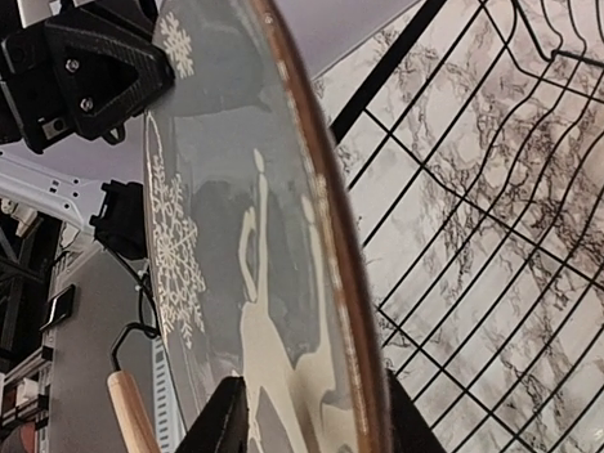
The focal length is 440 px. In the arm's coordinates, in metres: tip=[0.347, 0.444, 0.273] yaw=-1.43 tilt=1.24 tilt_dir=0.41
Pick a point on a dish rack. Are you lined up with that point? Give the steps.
Dish rack: at (542, 98)
Going straight down, the gripper lands at: (522, 421)
Error right in the picture ≈ 0.096 m
Error up in the picture ≈ 0.265 m
Picture right, in the arm's axes = (cos(yaw), sin(yaw)) = (cos(-1.43), sin(-1.43)) = (0.140, -0.990)
Picture up, in the arm's axes = (-sin(yaw), cos(yaw)) = (0.990, 0.140)
Move = error right × picture right + error up × picture up = 0.096 × (0.140, -0.990) + 0.265 × (0.990, 0.140) = (0.276, -0.058) m
New position = tip + move = (0.347, 0.444) + (0.276, -0.058) = (0.623, 0.386) m
Distance to move = √(0.276² + (-0.058)²) = 0.282 m
Lined up (within 0.02 m)? 0.282 ≥ 0.02, so no
